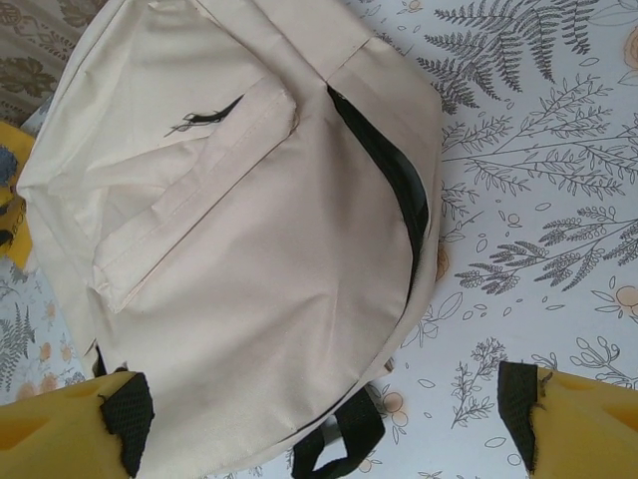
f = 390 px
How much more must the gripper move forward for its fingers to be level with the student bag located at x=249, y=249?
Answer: 16.9 centimetres.
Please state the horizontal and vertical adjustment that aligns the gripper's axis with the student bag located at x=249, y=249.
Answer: Left 4.9 centimetres, down 4.7 centimetres.
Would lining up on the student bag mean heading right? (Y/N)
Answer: N.
